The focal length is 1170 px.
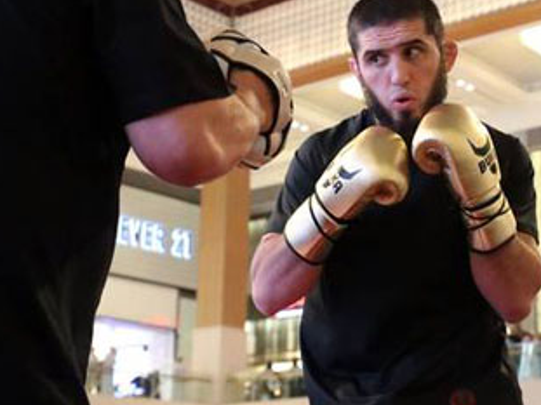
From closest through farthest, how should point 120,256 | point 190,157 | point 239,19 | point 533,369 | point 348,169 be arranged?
point 190,157, point 348,169, point 533,369, point 239,19, point 120,256

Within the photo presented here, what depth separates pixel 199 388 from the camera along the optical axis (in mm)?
20554

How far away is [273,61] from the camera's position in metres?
1.80

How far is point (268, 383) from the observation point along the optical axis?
19931mm

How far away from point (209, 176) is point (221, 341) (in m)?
19.4

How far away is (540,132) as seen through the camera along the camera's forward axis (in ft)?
81.7

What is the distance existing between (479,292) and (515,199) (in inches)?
11.8

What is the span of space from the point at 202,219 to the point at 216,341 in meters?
2.48

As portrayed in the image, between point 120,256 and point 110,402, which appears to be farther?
point 120,256

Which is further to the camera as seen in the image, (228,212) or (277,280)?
(228,212)

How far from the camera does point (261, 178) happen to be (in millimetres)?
28817

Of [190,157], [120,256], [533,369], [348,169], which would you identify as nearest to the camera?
[190,157]

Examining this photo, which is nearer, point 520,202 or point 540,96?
point 520,202

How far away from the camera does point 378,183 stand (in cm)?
236

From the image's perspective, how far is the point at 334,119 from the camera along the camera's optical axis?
82.7 feet

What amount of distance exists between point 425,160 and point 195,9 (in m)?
18.6

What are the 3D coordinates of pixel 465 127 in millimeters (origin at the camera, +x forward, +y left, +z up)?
(2406, -402, 154)

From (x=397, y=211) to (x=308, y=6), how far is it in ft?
59.1

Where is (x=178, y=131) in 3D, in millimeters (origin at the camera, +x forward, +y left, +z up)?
(1457, 115, 89)

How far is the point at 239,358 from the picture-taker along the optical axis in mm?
21031

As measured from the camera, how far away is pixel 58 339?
4.52 feet

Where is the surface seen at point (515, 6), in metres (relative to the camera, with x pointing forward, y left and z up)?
(17.68, -3.73, 2.99)

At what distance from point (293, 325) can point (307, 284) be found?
27612 millimetres
